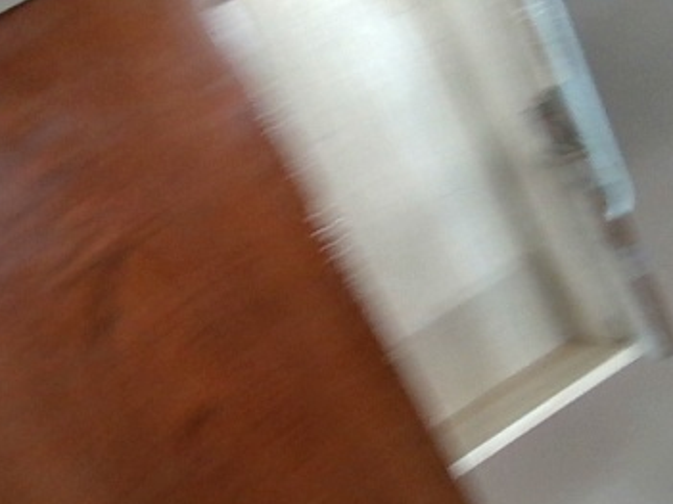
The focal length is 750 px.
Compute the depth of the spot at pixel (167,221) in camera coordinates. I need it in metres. Estimated at 0.345 m.
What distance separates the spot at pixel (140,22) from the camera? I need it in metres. Depth: 0.335 m.
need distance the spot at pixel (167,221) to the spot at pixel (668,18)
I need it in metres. About 0.514 m apart.
